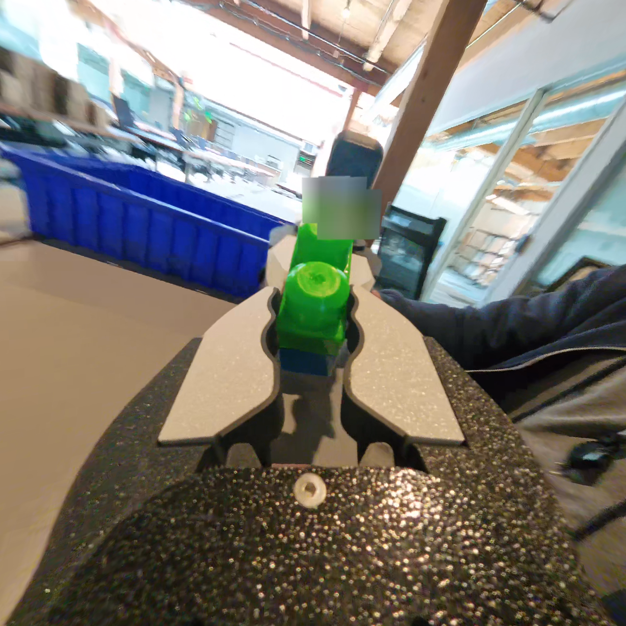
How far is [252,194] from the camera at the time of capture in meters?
1.770

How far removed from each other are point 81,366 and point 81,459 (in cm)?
8.5

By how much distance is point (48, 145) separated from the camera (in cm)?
185.8

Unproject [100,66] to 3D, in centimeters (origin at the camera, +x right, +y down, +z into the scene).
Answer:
(-374.6, -434.9, 462.5)

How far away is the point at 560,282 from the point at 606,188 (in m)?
1.719

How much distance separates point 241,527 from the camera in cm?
4.4

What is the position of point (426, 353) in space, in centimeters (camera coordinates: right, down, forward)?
(3.7, 1.3, 8.6)

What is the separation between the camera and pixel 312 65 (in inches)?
192.50

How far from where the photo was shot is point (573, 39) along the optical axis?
2.143 m

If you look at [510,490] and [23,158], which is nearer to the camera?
[510,490]

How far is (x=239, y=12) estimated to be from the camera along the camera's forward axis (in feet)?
14.725

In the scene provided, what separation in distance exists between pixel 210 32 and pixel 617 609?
23.772 feet

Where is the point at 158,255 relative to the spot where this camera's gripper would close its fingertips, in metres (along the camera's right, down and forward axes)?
(-0.224, -0.072, 0.240)

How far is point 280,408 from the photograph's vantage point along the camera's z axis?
74 millimetres

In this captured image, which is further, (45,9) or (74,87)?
(45,9)

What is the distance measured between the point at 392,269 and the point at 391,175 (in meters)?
0.710

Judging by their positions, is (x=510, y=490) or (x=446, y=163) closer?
(x=510, y=490)

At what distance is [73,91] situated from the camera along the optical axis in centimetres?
191.7

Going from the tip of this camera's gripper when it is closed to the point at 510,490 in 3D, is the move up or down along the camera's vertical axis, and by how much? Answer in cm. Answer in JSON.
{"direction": "down", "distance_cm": 4.7}

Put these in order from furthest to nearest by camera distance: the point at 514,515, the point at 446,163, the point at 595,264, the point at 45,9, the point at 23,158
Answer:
the point at 45,9 > the point at 446,163 > the point at 595,264 > the point at 23,158 > the point at 514,515

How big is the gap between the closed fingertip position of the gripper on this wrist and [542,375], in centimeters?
36.5

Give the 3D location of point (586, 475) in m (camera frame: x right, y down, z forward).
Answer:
(0.249, 0.148, 0.239)

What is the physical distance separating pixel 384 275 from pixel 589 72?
2.427 meters

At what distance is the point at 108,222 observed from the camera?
1.182 feet

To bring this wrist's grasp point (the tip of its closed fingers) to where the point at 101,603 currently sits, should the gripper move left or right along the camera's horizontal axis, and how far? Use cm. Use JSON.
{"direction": "left", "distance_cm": 2.9}

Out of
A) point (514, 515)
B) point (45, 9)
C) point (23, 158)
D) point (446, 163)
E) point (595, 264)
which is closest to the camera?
point (514, 515)

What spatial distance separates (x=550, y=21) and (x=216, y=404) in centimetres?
417.4
